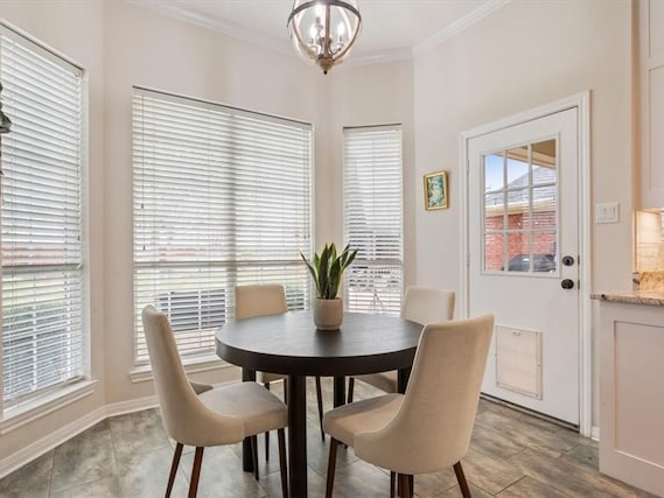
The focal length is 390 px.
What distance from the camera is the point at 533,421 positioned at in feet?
8.65

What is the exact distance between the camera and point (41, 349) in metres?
2.24

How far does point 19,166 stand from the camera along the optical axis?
210 centimetres

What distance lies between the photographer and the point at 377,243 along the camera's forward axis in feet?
12.2

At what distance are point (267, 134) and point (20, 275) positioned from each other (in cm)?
214

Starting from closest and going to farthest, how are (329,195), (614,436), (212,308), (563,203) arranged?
1. (614,436)
2. (563,203)
3. (212,308)
4. (329,195)

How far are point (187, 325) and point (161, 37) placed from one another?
2.21 m

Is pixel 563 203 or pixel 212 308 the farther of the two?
pixel 212 308

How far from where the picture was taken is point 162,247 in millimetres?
2921

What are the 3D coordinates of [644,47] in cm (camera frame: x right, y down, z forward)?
(172, -111, 222)

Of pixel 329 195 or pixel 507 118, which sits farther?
pixel 329 195

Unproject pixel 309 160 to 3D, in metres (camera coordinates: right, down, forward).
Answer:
(-0.21, -0.84, 3.69)

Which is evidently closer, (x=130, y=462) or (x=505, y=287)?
(x=130, y=462)

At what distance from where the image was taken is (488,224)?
9.96ft

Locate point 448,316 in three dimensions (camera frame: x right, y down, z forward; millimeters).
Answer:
(680, 396, 2310)

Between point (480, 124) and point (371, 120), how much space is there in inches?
40.1

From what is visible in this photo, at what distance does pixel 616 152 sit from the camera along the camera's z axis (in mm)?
2316

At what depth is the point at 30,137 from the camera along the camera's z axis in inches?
85.1

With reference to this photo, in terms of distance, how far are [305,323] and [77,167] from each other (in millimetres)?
1844

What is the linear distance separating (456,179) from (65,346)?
10.1 feet

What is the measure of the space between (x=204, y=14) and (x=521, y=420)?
3.76m

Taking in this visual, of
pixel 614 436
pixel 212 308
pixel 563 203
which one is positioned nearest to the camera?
pixel 614 436

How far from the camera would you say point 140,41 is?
2795 mm
